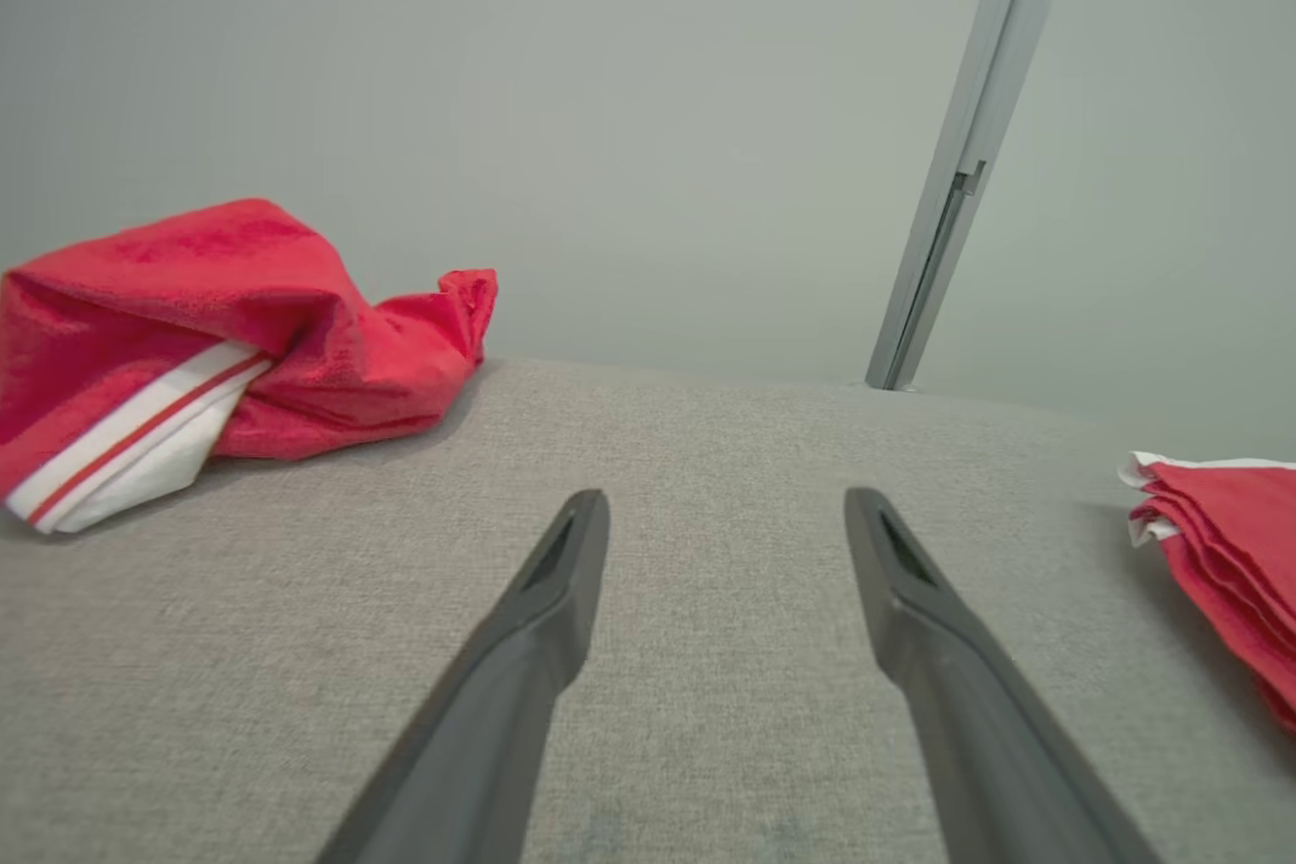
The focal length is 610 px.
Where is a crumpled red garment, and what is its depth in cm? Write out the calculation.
Location: (193, 339)
Edges: (181, 215), (252, 457)
Span in the image = √((252 - 181)² + (457 - 215)²) = 252 px
True span ≈ 9.7 cm
Distance = focal length × true span / span in the image = 610 × 9.7 / 252 = 23.5 cm
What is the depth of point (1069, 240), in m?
0.670
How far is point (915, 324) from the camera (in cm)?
71.1
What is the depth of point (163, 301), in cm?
20.0
